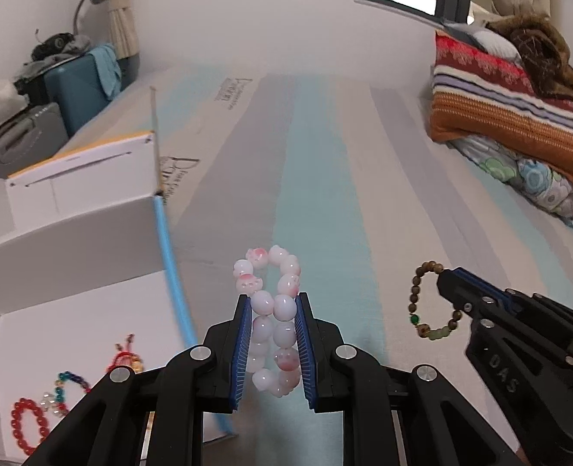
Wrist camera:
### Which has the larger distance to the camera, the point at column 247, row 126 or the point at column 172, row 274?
the point at column 247, row 126

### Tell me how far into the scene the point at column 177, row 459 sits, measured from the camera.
approx. 35 millimetres

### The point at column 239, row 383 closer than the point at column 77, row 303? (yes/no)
yes

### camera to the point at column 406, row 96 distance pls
approx. 949 millimetres

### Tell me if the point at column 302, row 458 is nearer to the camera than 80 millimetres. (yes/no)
no

